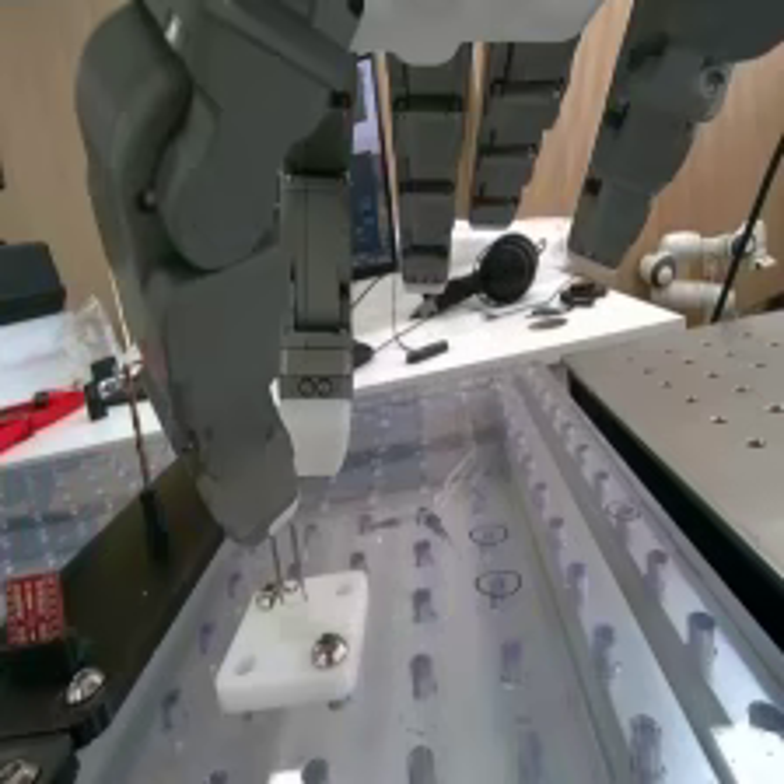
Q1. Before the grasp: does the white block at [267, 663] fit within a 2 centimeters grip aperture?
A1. no

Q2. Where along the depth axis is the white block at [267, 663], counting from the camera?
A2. I'd estimate 13.3 centimeters.

